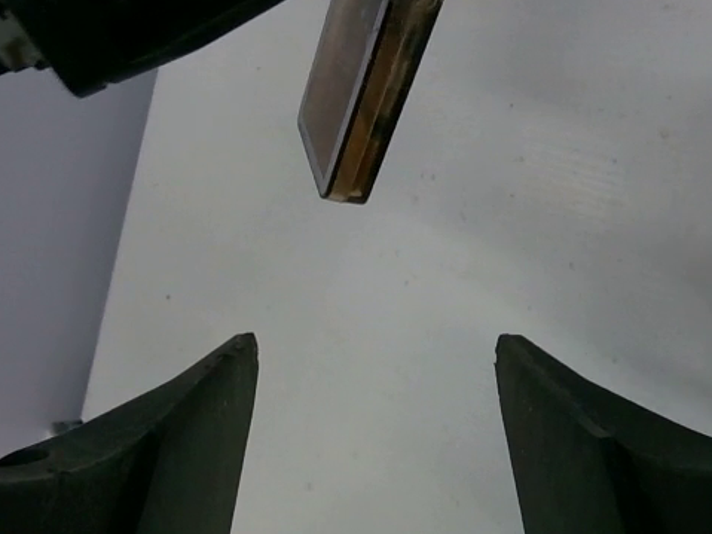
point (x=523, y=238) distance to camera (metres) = 0.27
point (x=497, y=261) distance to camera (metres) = 0.28
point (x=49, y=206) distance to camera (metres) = 0.60
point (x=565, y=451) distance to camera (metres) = 0.09
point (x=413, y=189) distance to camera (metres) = 0.32
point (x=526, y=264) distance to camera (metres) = 0.27
